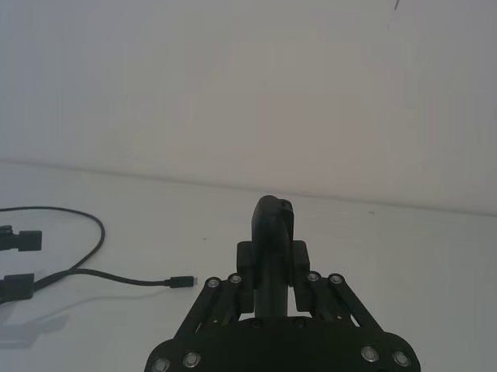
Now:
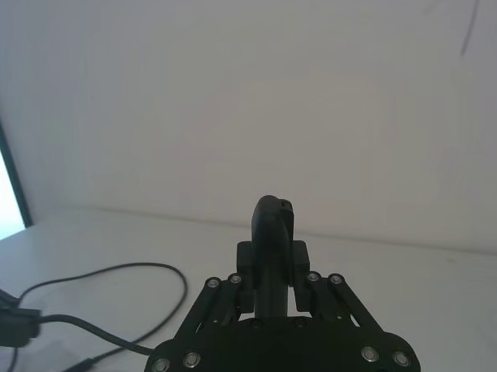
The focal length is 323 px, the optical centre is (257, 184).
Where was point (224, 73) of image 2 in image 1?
[153, 10]
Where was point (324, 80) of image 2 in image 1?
[260, 26]
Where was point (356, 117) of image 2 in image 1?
[291, 68]
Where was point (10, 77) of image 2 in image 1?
out of view
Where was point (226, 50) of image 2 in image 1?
out of view
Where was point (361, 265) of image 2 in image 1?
hidden
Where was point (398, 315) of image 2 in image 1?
[318, 261]
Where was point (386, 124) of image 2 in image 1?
[320, 77]
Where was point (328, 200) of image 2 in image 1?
[261, 154]
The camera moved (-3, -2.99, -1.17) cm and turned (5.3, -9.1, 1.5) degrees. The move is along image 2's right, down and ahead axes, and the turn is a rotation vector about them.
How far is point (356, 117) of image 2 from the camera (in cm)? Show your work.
Match in image 1: (291, 68)
Lens distortion: small
Without the rotation = (291, 68) rotated by (-5.3, 9.1, -1.5) degrees = (340, 96)
Disparity in y = 96 - 117 = -21 px
Pixels from centre = 96 - 184 = -88 px
Depth = (focal length × move down - pixels from centre × move ahead) / disparity = (323 × (-2.99) - (-88) × (-1.17)) / (-21) = (-965.77 - 102.96) / (-21) = -1068.73 / (-21) = 50.9 cm
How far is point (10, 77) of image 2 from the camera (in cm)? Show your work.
Match in image 1: out of view, so can't triangulate
Depth ≈ 70.8 cm
